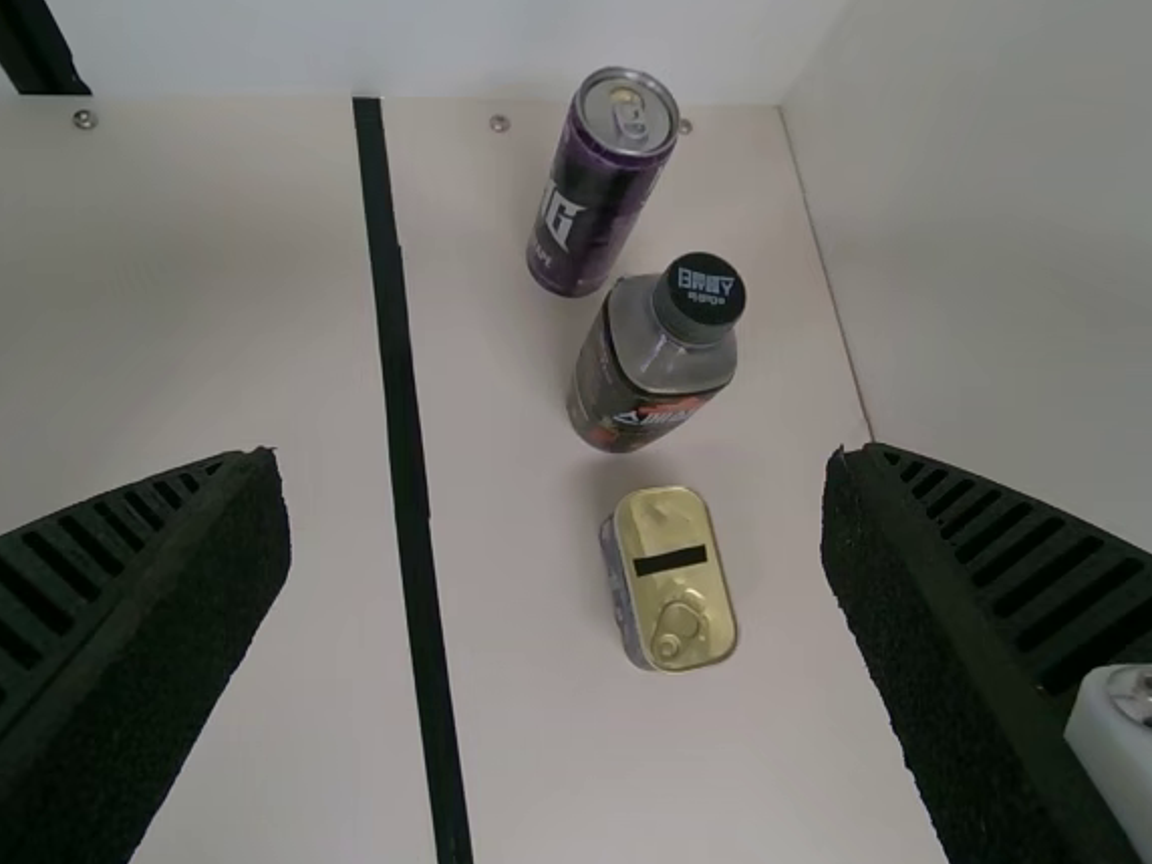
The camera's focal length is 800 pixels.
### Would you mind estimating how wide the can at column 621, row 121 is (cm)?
~5.4 cm

